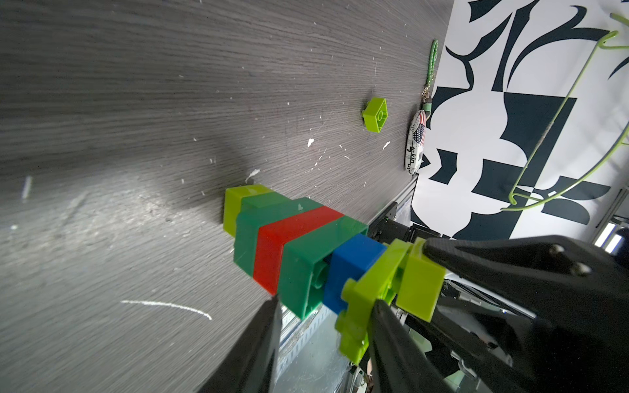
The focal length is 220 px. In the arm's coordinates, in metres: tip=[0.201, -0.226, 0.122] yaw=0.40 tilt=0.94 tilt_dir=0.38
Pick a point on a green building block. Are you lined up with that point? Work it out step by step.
Green building block: pixel (292, 245)
Going straight down, the gripper lands at: (300, 299)
Gap right in the picture ≈ 0.012 m (measured in the arm's xy plane; from this camera angle, the point appears left of the landing spot)
Gap up in the picture ≈ 0.013 m
Picture right, in the arm's axes = (cos(yaw), sin(yaw)) = (cos(0.40), sin(0.40)) = (0.921, 0.389)
Picture up, in the arm's axes = (-sin(yaw), cos(yaw)) = (-0.389, 0.921)
Move = gap right * picture right + gap up * picture up = 0.012 * (0.921, 0.389) + 0.013 * (-0.389, 0.921) = (0.006, 0.017) m
Goal = tip + move = (0.201, -0.226) + (0.006, 0.017) = (0.207, -0.209) m
Distance to move = sqrt(0.006^2 + 0.017^2) = 0.018 m
Lined up (within 0.02 m)? 0.018 < 0.02, so yes
